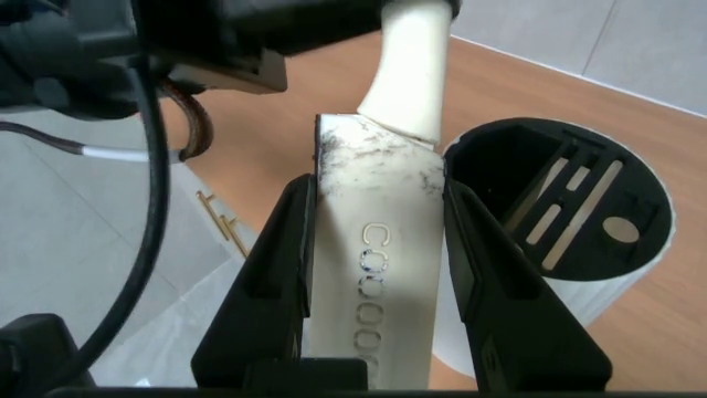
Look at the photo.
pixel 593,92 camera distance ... 61 cm
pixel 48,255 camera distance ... 92 cm
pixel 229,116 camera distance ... 71 cm
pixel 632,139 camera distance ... 53 cm
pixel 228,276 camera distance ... 137 cm
